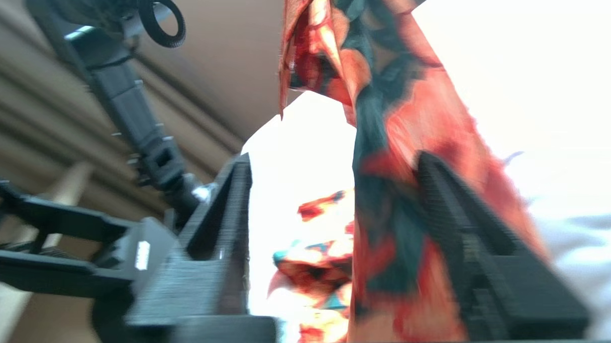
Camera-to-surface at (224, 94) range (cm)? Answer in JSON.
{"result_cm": 153.5}

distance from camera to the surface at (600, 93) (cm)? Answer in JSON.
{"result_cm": 38.0}

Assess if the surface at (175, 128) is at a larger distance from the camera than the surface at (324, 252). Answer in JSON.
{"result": true}

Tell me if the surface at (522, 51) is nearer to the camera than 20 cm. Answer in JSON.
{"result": false}

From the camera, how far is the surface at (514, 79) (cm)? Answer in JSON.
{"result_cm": 46.4}

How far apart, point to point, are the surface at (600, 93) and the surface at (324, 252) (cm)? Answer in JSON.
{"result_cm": 40.7}

